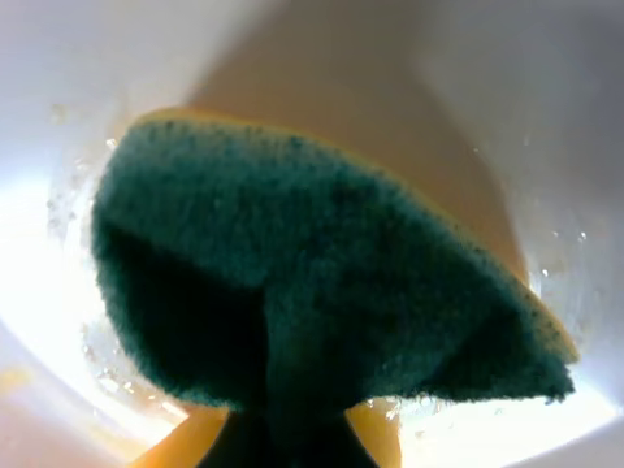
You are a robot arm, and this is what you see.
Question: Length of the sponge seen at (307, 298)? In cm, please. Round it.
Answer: Around 10 centimetres

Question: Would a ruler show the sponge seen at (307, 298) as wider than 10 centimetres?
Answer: No

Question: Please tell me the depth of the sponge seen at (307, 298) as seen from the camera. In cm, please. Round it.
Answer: Around 7 centimetres

